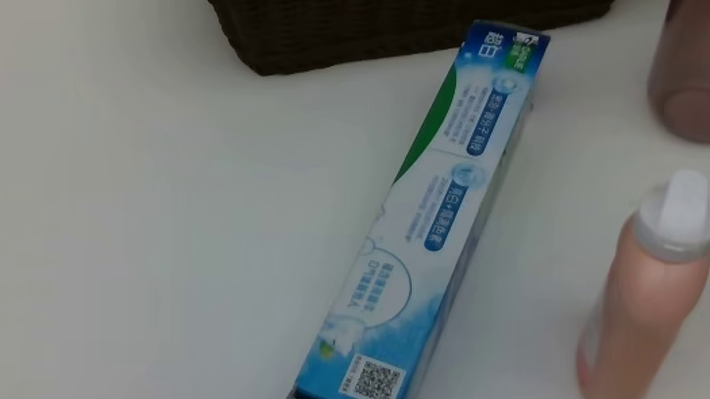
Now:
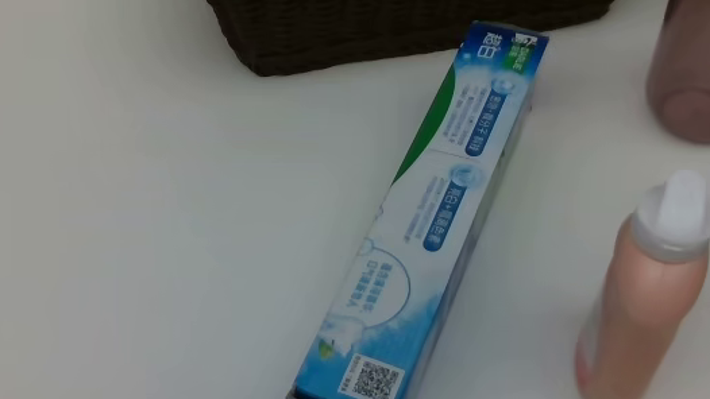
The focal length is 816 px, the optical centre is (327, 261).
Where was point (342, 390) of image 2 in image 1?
[343, 390]
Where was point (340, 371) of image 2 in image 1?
[341, 371]
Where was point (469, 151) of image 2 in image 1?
[470, 151]
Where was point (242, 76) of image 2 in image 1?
[243, 75]
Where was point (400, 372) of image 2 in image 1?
[401, 373]
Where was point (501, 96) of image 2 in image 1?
[502, 95]
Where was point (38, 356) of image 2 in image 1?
[38, 356]
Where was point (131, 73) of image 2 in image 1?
[132, 72]
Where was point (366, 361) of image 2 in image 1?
[367, 362]
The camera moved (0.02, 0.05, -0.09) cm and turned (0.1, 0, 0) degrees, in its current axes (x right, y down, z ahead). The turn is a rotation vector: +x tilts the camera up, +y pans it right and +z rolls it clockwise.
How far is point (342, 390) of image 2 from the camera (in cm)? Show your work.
In image 1: (343, 390)
Lens distortion: small
Without the rotation = (343, 390) rotated by (-0.1, 0, 0) degrees = (343, 391)
Shift in x = 343 - 342 = 1 px, too small to triangulate
Depth ≈ 31.3 cm
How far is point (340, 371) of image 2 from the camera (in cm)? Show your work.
In image 1: (341, 371)
Lens distortion: small
Without the rotation = (341, 371) rotated by (-0.1, 0, 0) degrees = (341, 372)
Shift in x = 341 - 340 = 1 px, too small to triangulate
Depth ≈ 31.7 cm
